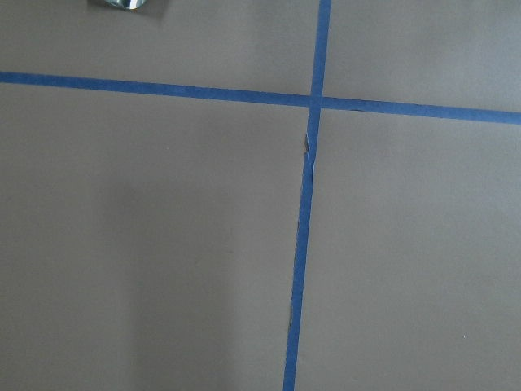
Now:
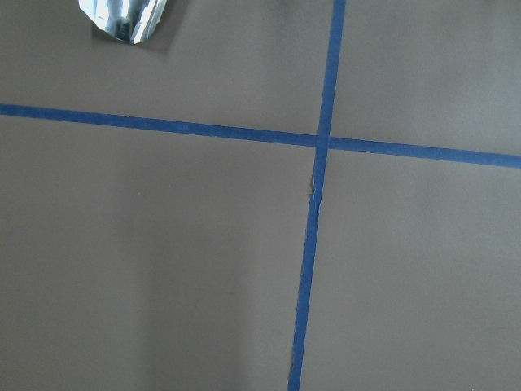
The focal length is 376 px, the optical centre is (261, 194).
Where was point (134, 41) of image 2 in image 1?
[130, 7]
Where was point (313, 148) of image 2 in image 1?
[307, 108]
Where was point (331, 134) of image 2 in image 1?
[324, 94]
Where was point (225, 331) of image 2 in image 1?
[226, 288]
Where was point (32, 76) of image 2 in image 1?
[28, 44]
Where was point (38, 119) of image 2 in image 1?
[36, 85]
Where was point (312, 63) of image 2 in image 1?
[303, 25]
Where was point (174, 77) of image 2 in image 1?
[170, 42]
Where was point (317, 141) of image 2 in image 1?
[310, 101]
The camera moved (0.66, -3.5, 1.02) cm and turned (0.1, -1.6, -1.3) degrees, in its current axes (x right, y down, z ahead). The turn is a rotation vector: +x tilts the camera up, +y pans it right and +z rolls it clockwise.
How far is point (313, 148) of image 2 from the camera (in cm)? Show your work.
In image 1: (307, 108)
Lens distortion: small
Corrected for the turn = (307, 108) rotated by (-0.1, 1.6, 1.3) degrees = (320, 110)
Parallax in y = 110 - 148 = -38 px
Pixels from centre = 110 - 194 = -84 px
Depth = (focal length * move down - pixels from centre * move ahead) / parallax = (376 * (-3.5) - (-84) * 1.02) / (-38) = (-1316 - (-85.68)) / (-38) = -1230.32 / (-38) = 32.4 cm
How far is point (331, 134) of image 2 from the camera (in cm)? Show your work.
In image 1: (324, 94)
Lens distortion: small
Corrected for the turn = (324, 94) rotated by (-0.1, 1.6, 1.3) degrees = (337, 96)
Parallax in y = 96 - 134 = -38 px
Pixels from centre = 96 - 194 = -98 px
Depth = (focal length * move down - pixels from centre * move ahead) / parallax = (376 * (-3.5) - (-98) * 1.02) / (-38) = (-1316 - (-99.96)) / (-38) = -1216.04 / (-38) = 32.0 cm
